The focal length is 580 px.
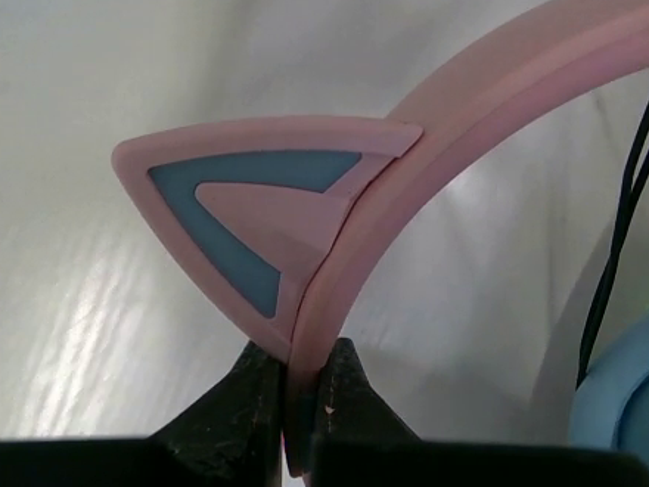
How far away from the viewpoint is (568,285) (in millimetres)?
238

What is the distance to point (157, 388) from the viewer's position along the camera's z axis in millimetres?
205

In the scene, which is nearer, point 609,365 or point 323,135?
point 323,135

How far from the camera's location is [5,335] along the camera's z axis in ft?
0.625

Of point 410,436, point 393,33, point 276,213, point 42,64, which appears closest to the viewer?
point 410,436

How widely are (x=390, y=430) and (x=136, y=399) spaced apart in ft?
0.475

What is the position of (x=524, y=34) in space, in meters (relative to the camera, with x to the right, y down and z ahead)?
(0.036, -0.037, 0.105)

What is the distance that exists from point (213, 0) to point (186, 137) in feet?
0.357

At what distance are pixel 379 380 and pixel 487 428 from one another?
0.055 m

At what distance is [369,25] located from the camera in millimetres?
205

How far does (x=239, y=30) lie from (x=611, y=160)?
0.505ft

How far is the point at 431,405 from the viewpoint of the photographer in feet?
0.759

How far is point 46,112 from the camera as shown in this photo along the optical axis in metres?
0.185

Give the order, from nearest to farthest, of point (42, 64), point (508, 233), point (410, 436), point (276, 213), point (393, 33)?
point (410, 436) < point (276, 213) < point (42, 64) < point (393, 33) < point (508, 233)

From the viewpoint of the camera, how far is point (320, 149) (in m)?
0.102

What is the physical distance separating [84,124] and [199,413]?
0.130m

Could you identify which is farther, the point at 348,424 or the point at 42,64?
the point at 42,64

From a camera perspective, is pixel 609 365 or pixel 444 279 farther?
pixel 444 279

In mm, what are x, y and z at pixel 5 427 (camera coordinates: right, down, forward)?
(-109, 63, 194)

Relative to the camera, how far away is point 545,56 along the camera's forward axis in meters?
0.098

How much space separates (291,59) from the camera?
0.200 metres

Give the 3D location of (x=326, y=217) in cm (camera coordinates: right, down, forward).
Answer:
(0.0, -0.5, 10.8)

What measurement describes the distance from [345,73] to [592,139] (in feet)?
0.341
